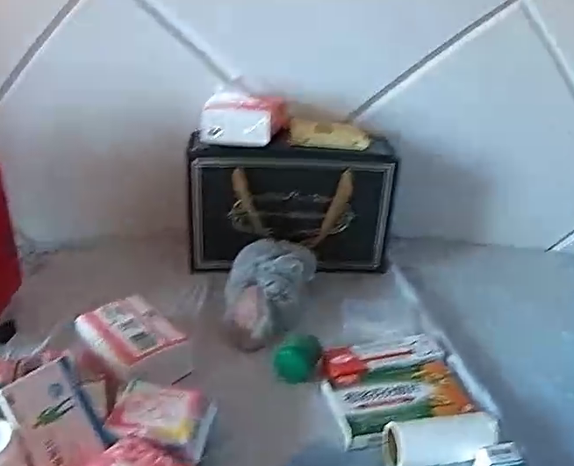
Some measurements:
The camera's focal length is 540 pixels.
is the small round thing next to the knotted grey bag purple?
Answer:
No, the small round thing by the knotted bag is green.
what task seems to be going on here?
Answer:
It isn't clear from this photo, since it only shows assorted packages laid out and nothing being handled.
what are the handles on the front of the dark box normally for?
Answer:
They're for carrying the box by hand.
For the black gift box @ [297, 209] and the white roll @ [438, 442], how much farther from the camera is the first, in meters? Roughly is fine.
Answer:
Around 0.28 m
